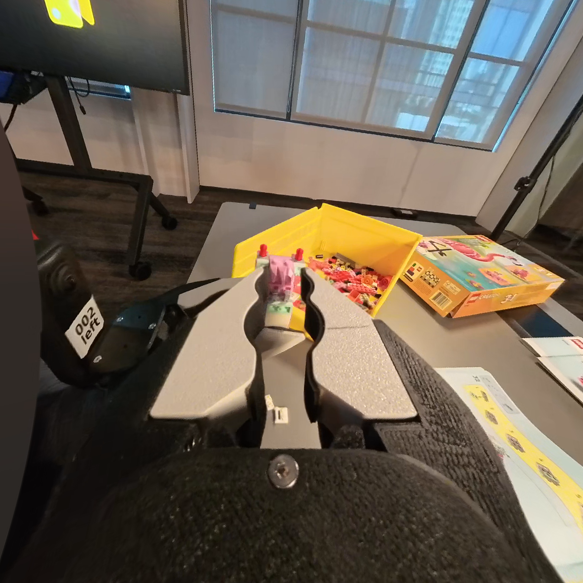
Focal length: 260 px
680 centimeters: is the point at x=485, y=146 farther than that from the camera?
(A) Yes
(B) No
B

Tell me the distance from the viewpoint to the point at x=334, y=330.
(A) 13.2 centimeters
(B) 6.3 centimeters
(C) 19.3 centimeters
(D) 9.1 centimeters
D

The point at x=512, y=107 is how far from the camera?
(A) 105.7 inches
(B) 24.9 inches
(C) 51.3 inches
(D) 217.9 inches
A

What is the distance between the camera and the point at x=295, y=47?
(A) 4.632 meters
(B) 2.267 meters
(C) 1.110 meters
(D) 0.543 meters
B

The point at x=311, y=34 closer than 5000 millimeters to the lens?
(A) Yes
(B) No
A

